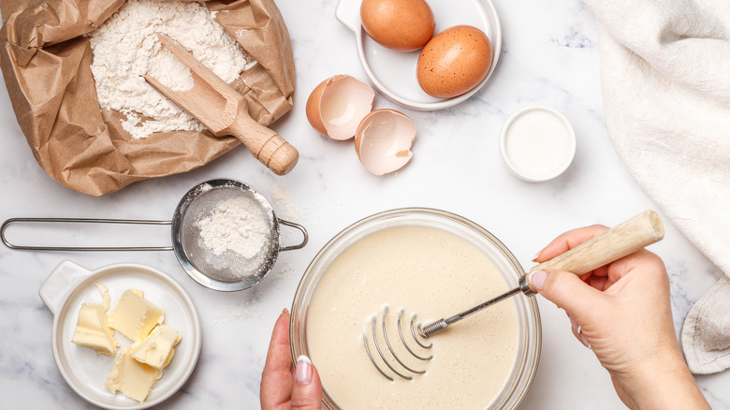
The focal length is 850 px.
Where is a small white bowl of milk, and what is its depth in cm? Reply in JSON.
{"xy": [537, 143], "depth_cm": 62.7}
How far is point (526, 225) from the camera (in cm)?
63.9
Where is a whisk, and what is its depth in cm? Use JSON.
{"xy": [565, 261], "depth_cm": 50.1}
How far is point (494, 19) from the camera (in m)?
0.632
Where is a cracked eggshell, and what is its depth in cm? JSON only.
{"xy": [339, 106], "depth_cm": 63.7}
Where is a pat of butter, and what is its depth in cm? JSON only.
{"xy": [131, 377], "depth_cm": 61.4}
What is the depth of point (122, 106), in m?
0.623
